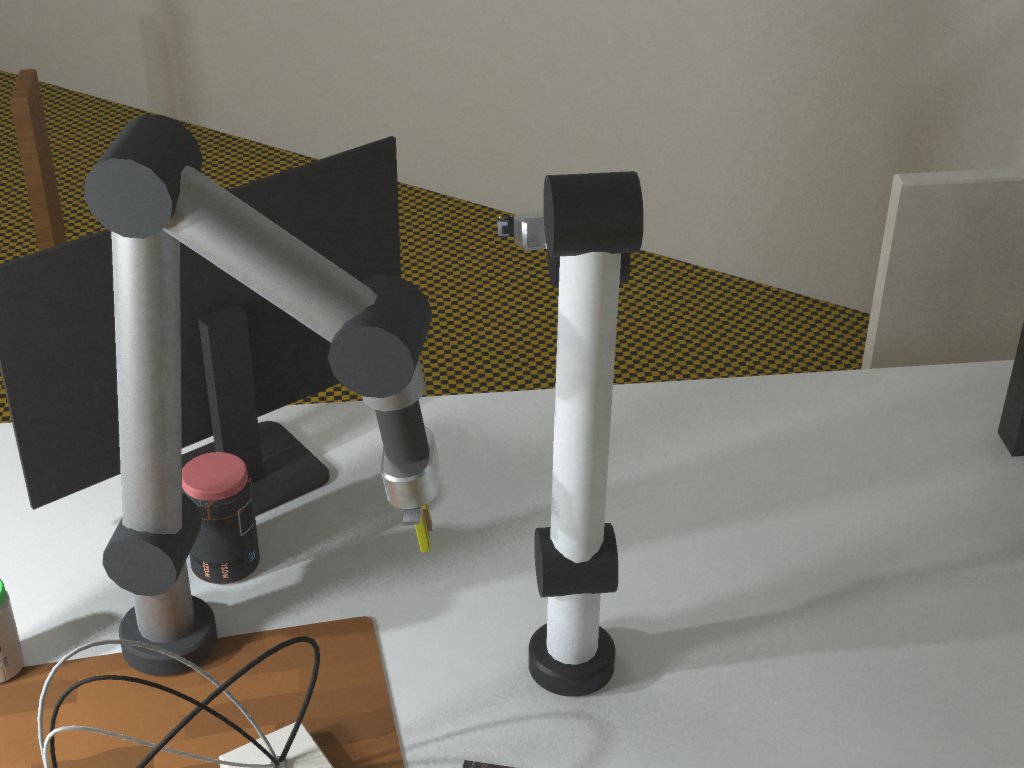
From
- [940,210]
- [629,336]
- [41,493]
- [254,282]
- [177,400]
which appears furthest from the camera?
[629,336]

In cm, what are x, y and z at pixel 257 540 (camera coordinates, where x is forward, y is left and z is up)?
(201.6, 32.4, -19.9)

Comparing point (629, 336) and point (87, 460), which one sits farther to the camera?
point (629, 336)

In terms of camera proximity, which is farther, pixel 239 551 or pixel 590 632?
pixel 239 551

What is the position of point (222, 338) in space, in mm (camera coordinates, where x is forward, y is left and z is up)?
(2003, 366, 58)

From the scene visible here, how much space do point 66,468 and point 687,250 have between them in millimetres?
2122

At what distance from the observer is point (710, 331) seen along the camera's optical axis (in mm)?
3590

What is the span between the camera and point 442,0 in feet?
12.428

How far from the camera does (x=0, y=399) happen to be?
335.7 centimetres

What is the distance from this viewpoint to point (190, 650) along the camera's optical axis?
6.113 ft

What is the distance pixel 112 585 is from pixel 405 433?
22.63 inches

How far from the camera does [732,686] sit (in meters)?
1.871

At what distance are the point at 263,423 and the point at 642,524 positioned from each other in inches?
22.34

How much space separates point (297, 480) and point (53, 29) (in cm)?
278.3

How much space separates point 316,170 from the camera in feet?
6.570

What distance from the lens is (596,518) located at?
172.6 cm

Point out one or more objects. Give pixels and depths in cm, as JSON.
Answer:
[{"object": "jar", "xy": [222, 518], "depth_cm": 193.7}]

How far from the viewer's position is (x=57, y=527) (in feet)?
6.866
